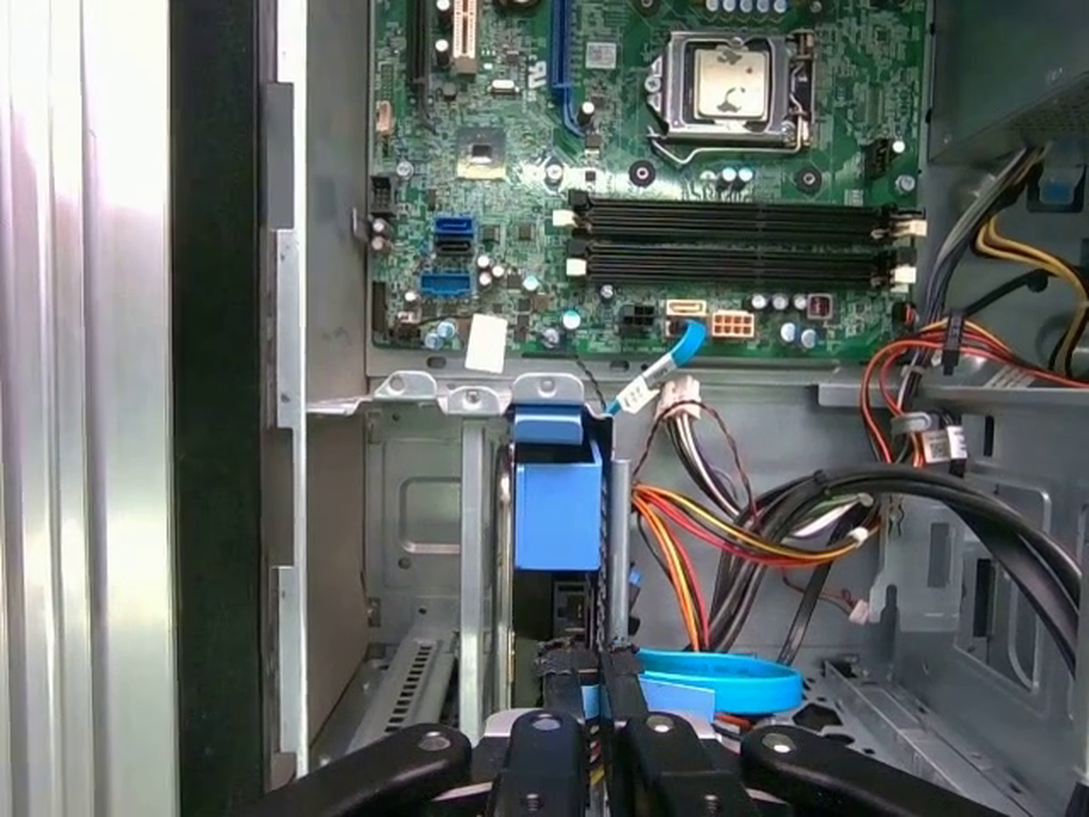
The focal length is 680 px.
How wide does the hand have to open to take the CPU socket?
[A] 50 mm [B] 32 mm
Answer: [A]
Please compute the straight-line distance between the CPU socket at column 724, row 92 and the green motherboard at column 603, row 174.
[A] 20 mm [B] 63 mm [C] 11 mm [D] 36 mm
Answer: [B]
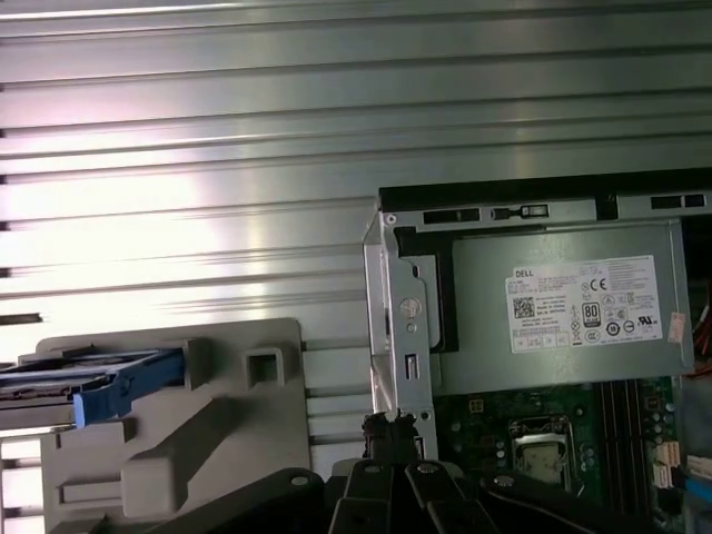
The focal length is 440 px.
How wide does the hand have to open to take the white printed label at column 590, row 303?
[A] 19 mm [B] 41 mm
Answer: [B]
